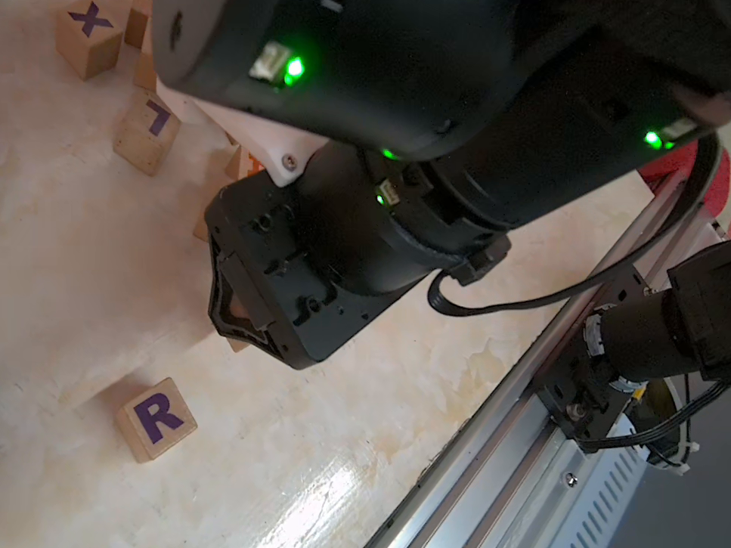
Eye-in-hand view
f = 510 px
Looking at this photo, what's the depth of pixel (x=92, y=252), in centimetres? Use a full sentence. Along the camera's viewing axis, pixel (x=92, y=252) is 27.0cm out.
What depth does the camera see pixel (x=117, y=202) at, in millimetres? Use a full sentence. In this image, the depth of pixel (x=117, y=202) is roughly 290mm.
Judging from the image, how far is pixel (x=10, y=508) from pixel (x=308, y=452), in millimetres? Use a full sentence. The distance from pixel (x=10, y=508) to pixel (x=308, y=452) is 168mm.
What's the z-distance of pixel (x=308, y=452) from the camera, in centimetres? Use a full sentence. In this image, the depth of pixel (x=308, y=452) is roughly 30.9cm.
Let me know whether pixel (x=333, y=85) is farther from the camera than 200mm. No.
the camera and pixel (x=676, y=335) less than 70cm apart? Yes.
